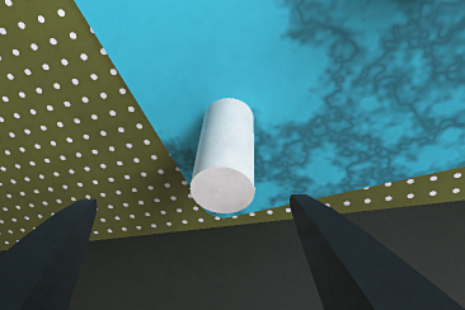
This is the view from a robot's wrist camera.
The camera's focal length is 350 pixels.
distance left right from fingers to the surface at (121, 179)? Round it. Centering the tool tip on the surface at (121, 179) calls for a sideways translation of 5 centimeters to the left.
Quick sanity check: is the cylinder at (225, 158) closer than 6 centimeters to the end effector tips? yes
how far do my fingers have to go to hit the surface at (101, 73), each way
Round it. In gripper coordinates, the offset from the fingertips to the surface at (101, 73) is 5 centimeters to the left, 2 centimeters up and 9 centimeters forward.
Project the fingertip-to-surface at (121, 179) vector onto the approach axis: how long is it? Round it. In the gripper's forward direction, the gap from the tips to the surface at (121, 179) measures 11 centimeters.
